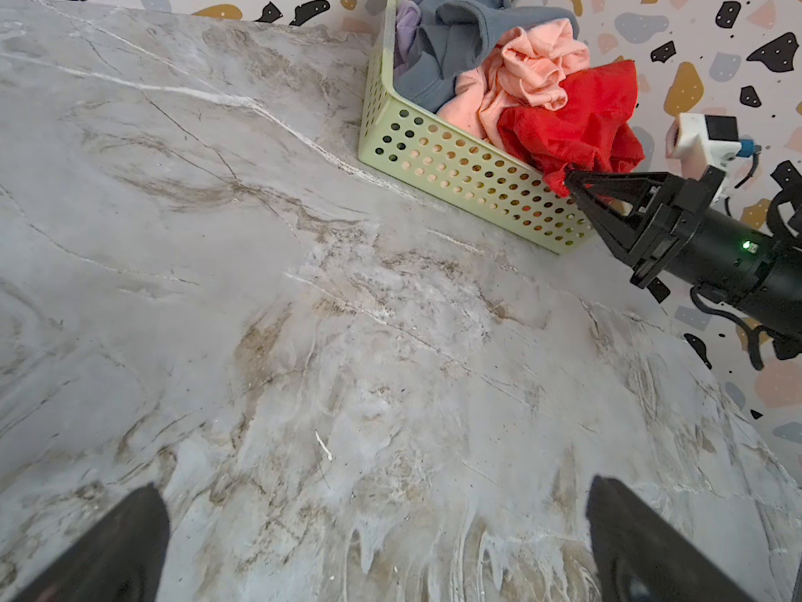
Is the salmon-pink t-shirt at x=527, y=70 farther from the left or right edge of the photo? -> left
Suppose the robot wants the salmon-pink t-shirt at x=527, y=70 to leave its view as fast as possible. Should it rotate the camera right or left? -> left
